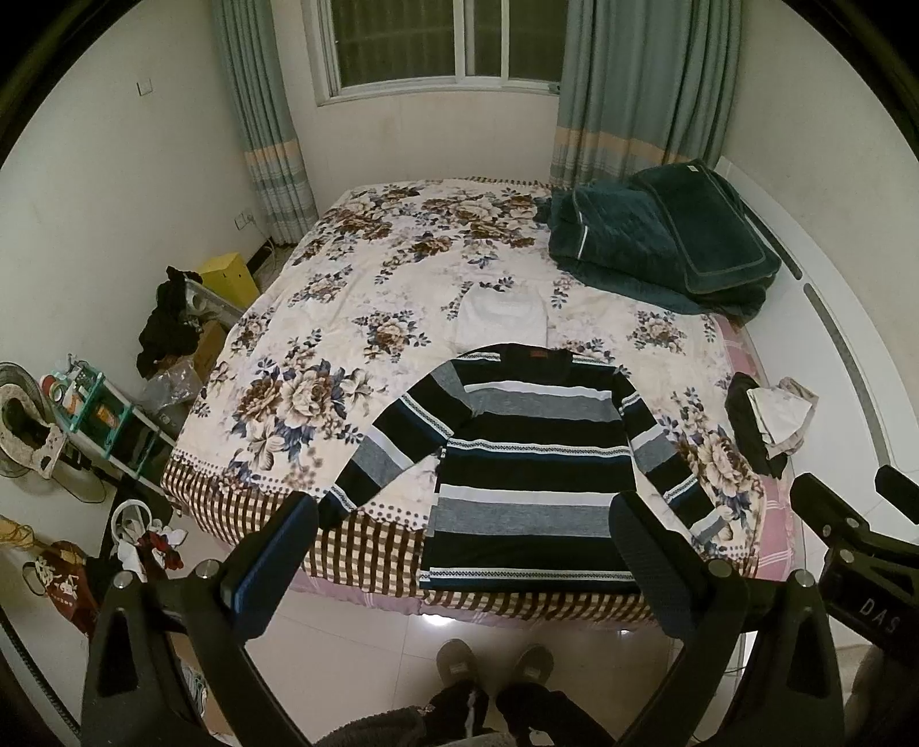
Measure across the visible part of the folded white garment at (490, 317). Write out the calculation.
True size ≈ 25.4 cm
Edges: (455, 319), (546, 314)
Size in pixels = √((546 − 455)² + (319 − 314)²) = 91 px
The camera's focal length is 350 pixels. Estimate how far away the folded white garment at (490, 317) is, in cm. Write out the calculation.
Depth = focal length × true size ÷ size in pixels = 350 × 25.4 ÷ 91 = 97.7 cm
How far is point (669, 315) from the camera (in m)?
0.96
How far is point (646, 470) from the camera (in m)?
0.68
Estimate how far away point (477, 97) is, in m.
1.27
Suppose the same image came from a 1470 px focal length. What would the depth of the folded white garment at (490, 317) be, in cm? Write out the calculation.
Depth = focal length × true size ÷ size in pixels = 1470 × 25.4 ÷ 91 = 410.3 cm
